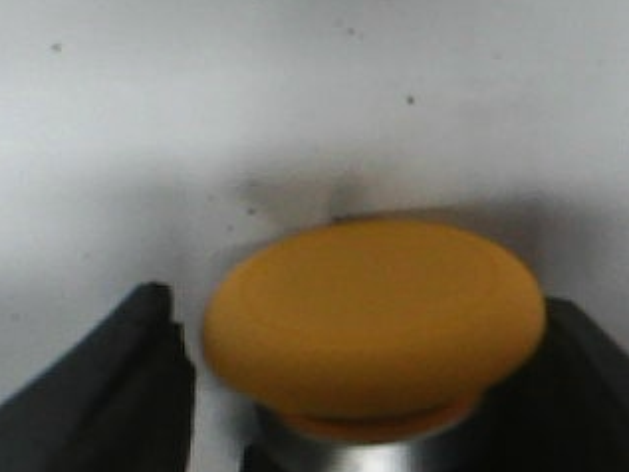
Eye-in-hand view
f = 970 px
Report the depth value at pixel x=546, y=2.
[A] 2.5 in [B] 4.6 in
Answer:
[B] 4.6 in
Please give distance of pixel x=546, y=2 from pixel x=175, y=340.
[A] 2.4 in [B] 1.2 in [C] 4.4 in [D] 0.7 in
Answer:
[A] 2.4 in
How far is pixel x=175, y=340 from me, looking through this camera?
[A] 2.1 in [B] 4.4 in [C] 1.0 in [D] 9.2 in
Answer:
[B] 4.4 in
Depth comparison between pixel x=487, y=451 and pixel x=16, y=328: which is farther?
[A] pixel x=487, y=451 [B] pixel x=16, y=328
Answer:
[B] pixel x=16, y=328
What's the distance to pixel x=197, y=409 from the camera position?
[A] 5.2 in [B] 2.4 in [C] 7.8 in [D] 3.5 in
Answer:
[A] 5.2 in
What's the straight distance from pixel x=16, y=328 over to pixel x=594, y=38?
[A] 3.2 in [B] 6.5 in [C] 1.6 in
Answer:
[A] 3.2 in
